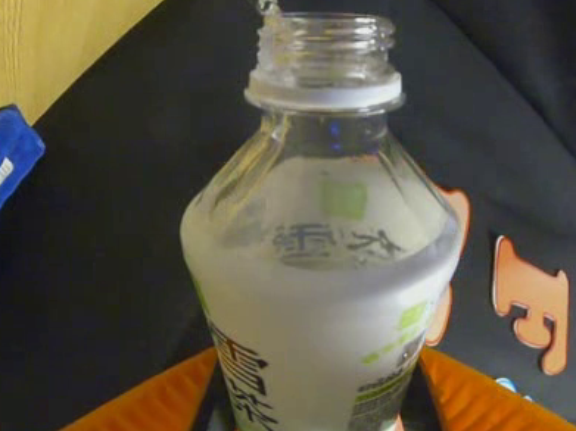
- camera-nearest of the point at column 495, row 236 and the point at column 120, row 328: The point at column 120, row 328.
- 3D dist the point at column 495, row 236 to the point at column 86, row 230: 73.2cm.
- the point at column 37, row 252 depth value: 48.2cm.
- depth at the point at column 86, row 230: 51.4cm.
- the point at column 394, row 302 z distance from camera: 7.8cm.
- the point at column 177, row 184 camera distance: 57.5cm.
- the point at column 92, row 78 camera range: 55.2cm.
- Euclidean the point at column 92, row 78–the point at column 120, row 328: 35.2cm.
